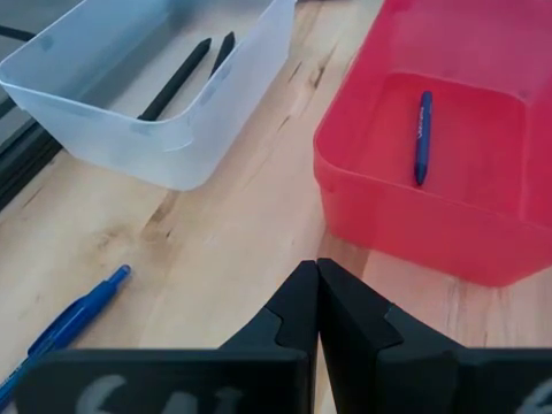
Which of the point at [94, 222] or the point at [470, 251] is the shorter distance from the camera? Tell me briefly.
the point at [470, 251]
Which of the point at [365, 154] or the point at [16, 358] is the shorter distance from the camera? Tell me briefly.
the point at [16, 358]
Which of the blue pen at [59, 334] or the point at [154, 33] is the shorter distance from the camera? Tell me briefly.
the blue pen at [59, 334]
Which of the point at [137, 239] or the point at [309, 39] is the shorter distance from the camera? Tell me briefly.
the point at [137, 239]
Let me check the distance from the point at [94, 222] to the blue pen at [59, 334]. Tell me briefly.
Somewhere around 7.1 centimeters.
